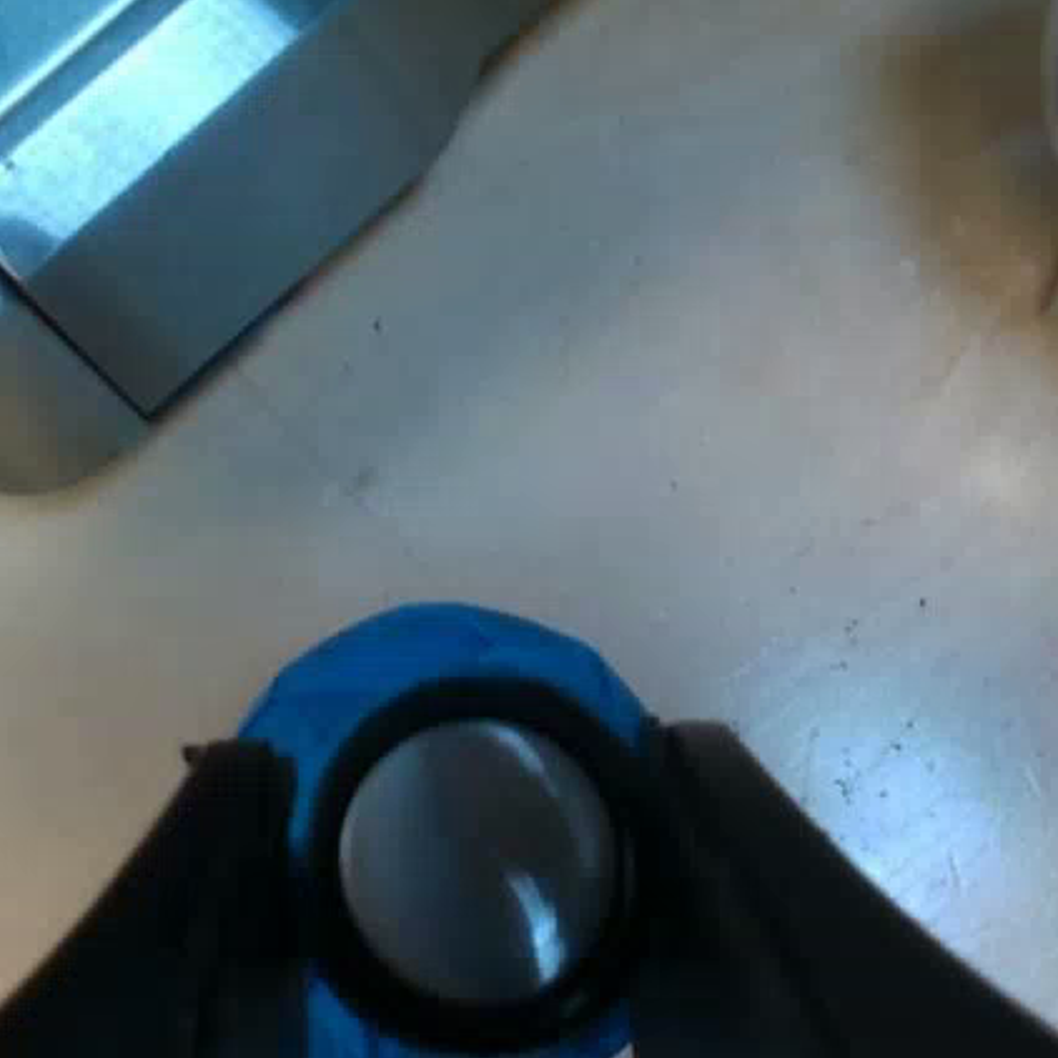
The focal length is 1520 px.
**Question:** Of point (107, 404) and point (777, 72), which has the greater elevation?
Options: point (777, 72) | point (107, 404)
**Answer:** point (107, 404)

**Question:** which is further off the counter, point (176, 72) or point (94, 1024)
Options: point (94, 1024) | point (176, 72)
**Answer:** point (94, 1024)

